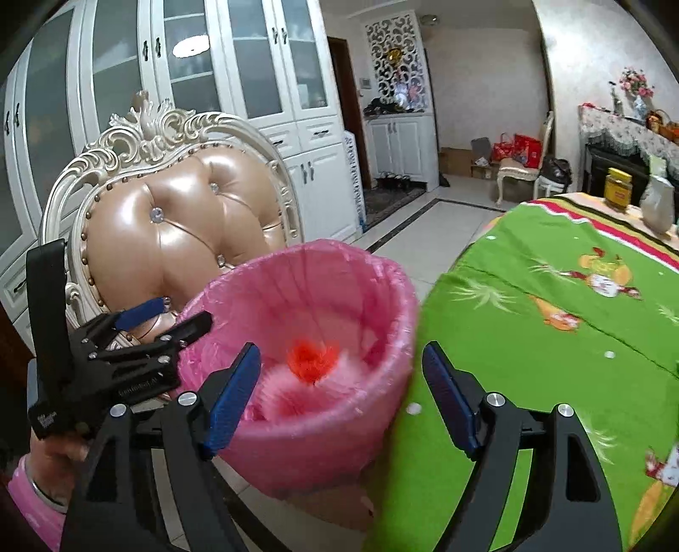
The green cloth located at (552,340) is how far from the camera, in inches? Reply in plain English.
It's roughly 7.1 inches from the lens.
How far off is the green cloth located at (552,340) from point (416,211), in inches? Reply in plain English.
Roughly 97.9 inches in a straight line.
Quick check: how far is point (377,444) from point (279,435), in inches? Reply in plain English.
They're about 3.3 inches apart.
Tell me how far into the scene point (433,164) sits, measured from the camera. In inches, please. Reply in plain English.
About 113.8 inches.
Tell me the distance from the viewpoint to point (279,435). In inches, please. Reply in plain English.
It's roughly 5.1 inches from the lens.
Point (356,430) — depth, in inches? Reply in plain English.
Maybe 5.9 inches.
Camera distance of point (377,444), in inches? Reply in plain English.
Looks like 6.8 inches.
